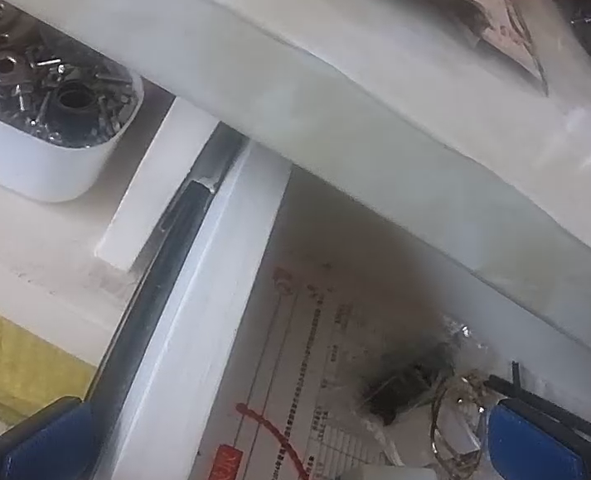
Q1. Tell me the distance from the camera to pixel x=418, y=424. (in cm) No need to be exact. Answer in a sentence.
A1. Pixel x=418, y=424 sits 29 cm from the camera.

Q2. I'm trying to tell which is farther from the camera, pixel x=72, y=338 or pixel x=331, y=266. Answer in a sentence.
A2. Comparing pixel x=72, y=338 with pixel x=331, y=266, the object at greater depth is pixel x=331, y=266.

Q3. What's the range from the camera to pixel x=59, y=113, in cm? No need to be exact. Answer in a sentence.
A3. The camera's distance to pixel x=59, y=113 comes out to 24 cm.

